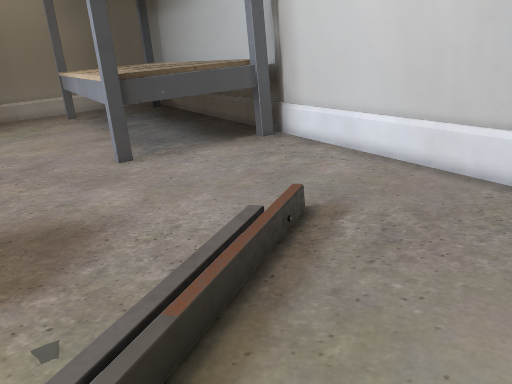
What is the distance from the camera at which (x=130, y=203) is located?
98.6cm

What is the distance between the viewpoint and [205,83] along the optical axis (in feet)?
4.741

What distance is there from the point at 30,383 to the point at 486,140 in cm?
83.5

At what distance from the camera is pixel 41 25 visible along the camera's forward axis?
2693mm

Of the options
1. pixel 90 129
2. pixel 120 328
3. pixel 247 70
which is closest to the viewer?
pixel 120 328

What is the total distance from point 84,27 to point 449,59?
2414mm

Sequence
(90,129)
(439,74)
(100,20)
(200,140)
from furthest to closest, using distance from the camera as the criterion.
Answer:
1. (90,129)
2. (200,140)
3. (100,20)
4. (439,74)

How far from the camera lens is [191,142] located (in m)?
1.582

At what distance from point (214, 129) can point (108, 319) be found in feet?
4.256

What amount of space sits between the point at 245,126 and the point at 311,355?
1.400 m

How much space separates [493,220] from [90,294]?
0.595 metres

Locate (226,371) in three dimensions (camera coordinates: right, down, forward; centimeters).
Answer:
(-2.8, 16.8, 44.6)

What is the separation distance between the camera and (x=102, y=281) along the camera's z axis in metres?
0.651

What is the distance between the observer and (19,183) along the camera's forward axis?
124.7 centimetres

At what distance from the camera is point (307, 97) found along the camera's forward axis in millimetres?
1444

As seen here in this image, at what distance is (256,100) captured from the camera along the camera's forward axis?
60.84 inches

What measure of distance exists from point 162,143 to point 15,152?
1.826 feet

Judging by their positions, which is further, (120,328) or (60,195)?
(60,195)

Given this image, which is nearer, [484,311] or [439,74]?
[484,311]

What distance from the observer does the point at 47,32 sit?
2.714 metres

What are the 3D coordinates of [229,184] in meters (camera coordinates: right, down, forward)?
(-0.059, -0.017, 1.054)

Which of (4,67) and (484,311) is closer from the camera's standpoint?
(484,311)

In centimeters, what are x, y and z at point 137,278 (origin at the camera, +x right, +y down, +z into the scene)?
(-16.2, 11.8, 65.0)
